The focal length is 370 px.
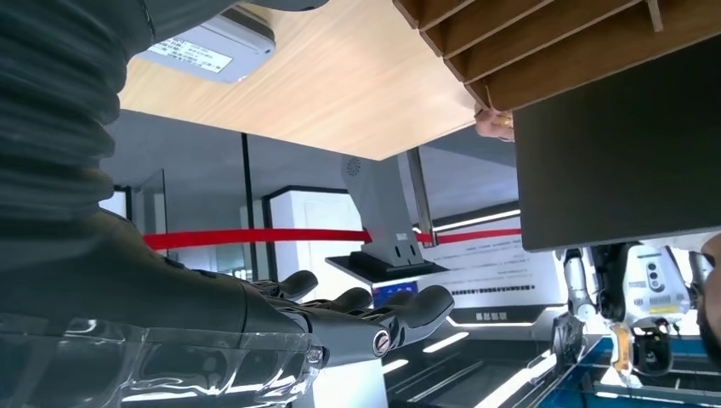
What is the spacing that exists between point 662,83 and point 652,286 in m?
1.833

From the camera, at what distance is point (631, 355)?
1718 millimetres

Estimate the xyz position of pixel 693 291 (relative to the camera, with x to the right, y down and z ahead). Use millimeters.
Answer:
(1528, 376, 1661)

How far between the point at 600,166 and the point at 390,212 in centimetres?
130.7

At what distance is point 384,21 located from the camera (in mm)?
353

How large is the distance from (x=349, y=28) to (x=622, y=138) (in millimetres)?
253

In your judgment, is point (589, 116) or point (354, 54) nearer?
point (589, 116)

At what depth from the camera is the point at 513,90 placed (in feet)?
0.803

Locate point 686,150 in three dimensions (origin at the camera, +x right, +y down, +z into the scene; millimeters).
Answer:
(196, -35, 217)

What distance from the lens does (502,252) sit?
6.744 m

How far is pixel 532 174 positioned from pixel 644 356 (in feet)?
6.651

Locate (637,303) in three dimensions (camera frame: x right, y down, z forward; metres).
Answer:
(1.256, 0.426, 1.640)

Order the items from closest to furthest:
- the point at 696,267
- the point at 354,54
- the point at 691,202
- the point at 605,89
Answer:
the point at 691,202 < the point at 605,89 < the point at 354,54 < the point at 696,267

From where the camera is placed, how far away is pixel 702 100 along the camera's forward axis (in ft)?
0.723

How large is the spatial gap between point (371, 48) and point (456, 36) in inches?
7.58

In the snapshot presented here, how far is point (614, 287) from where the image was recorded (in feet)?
5.643

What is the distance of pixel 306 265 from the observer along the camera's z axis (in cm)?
362.6

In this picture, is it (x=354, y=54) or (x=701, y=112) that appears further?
(x=354, y=54)

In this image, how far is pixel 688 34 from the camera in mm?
187

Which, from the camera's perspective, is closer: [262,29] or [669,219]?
[669,219]

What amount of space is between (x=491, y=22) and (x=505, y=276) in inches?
280.50

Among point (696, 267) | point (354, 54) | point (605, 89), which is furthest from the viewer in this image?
point (696, 267)

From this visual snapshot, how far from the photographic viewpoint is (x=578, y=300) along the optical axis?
175.7cm
